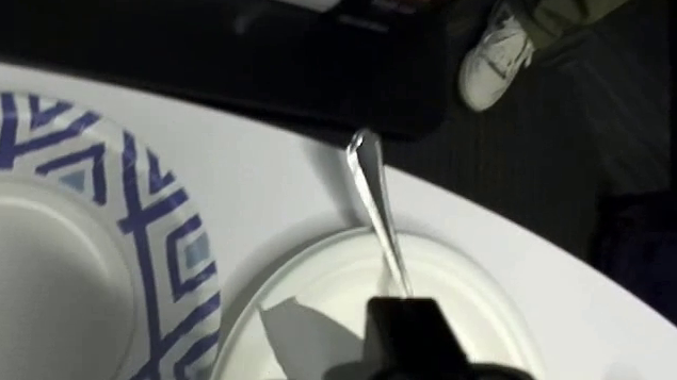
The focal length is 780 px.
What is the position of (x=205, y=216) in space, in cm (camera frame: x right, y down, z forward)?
(-6.0, 1.2, 34.6)

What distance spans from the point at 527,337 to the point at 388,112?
14.2cm

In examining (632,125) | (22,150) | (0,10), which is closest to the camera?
(22,150)

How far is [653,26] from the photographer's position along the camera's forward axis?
1840 millimetres

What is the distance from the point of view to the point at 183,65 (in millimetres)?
351

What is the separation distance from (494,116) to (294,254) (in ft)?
3.894

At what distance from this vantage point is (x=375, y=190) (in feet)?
1.227

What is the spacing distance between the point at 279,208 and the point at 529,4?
113.6cm

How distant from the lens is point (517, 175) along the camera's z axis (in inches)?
60.05

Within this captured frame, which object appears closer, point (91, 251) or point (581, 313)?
point (91, 251)

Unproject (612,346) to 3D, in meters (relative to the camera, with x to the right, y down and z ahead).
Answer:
(0.168, 0.098, 0.495)

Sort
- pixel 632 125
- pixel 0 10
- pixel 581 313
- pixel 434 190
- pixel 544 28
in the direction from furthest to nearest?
pixel 632 125
pixel 544 28
pixel 581 313
pixel 434 190
pixel 0 10

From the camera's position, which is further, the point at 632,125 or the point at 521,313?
the point at 632,125

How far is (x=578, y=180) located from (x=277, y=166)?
4.420ft

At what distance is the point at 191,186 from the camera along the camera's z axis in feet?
1.131

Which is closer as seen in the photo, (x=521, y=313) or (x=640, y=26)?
(x=521, y=313)

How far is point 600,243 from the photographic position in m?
1.654

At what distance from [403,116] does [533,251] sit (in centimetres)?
11.8

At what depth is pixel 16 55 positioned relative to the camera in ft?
1.010

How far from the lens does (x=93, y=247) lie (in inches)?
12.15

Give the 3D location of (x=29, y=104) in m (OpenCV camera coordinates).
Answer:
(-0.110, -0.030, 0.272)

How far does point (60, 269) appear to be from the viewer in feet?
0.982

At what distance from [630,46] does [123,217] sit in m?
1.660
